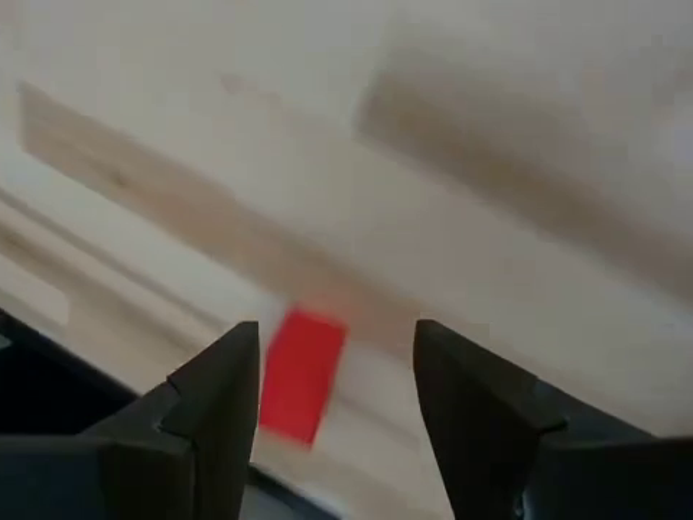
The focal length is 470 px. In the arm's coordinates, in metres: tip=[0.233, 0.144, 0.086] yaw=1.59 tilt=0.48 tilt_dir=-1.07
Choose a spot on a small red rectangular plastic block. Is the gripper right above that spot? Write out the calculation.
Small red rectangular plastic block: pixel (305, 347)
Spot straight below the gripper: (414, 196)
Offset right in the image: about -0.033 m
Offset up in the image: about -0.071 m
Image right, in the arm's axes = (cos(yaw), sin(yaw)) = (cos(1.59), sin(1.59)) = (-0.019, 1.000)
Image up, in the arm's axes = (-sin(yaw), cos(yaw)) = (-1.000, -0.019)
Move = offset right * image right + offset up * image up = -0.033 * (-0.019, 1.000) + (-0.071) * (-1.000, -0.019) = (0.072, -0.032) m
Goal = tip + move = (0.233, 0.144) + (0.072, -0.032) = (0.305, 0.112) m
Length of the move = sqrt(0.072^2 + (-0.032)^2) = 0.079 m
Lined up (within 0.02 m)? 0.079 >= 0.02, so no
